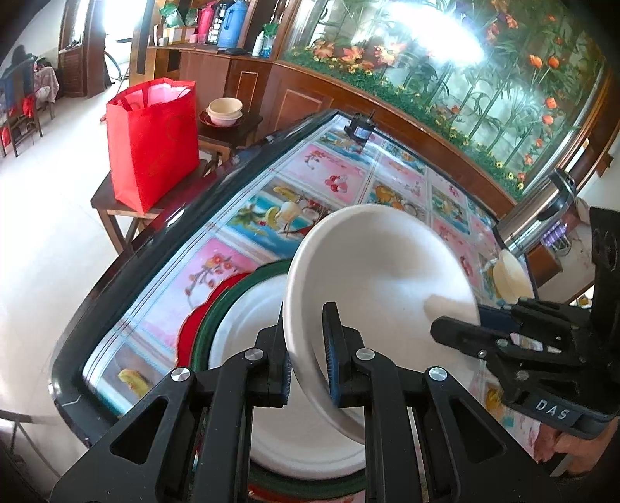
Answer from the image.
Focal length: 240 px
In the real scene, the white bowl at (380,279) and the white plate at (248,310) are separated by 0.088m, point to point.
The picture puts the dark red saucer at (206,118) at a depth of 0.828m.
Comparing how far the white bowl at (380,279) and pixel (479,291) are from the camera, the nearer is the white bowl at (380,279).
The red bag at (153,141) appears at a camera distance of 0.403m.
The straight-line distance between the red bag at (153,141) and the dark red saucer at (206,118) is 0.540m.
